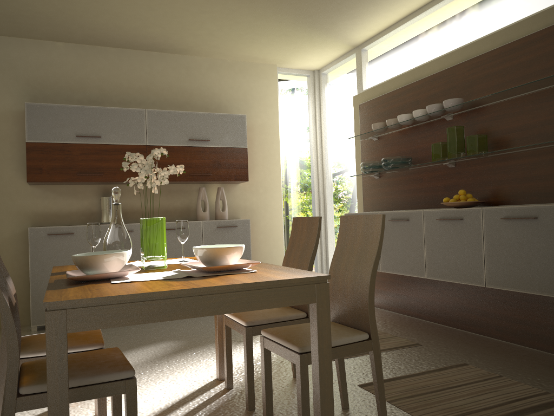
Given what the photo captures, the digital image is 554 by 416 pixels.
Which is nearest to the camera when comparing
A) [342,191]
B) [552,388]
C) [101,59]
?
[552,388]

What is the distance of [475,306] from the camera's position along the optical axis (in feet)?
12.9

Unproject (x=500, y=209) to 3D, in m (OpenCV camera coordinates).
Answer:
(1.53, 0.01, 3.28)

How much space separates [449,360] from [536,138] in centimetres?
167

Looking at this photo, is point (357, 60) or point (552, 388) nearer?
point (552, 388)

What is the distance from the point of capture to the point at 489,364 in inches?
124

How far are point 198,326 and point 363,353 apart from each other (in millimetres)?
1773

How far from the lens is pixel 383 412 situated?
7.32ft

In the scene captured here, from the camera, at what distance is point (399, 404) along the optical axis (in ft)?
8.35

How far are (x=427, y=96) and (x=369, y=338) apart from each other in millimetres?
2873

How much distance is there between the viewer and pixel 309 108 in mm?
6514

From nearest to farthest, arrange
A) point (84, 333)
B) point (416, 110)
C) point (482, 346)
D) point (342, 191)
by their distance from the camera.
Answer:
point (84, 333) < point (482, 346) < point (416, 110) < point (342, 191)

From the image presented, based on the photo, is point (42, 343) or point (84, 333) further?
point (84, 333)

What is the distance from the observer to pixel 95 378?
1732 millimetres

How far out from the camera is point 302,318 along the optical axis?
274cm

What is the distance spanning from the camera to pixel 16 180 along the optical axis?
4957 mm

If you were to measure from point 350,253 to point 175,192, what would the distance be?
3.58 metres

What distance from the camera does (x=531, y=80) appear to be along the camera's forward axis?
11.2 feet

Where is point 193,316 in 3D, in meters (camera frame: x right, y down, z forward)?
(-0.29, 0.37, 1.64)

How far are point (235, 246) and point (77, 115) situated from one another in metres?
3.43

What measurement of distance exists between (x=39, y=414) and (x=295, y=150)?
451cm

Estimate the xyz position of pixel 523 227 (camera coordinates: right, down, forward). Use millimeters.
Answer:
(1603, 125, 3120)

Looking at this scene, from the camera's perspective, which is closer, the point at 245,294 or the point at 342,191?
the point at 245,294
